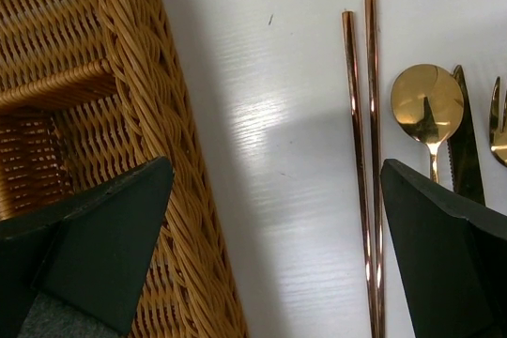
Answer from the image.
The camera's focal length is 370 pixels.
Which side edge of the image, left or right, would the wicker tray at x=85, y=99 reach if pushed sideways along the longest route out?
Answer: right
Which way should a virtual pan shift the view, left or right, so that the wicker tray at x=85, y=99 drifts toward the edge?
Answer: right
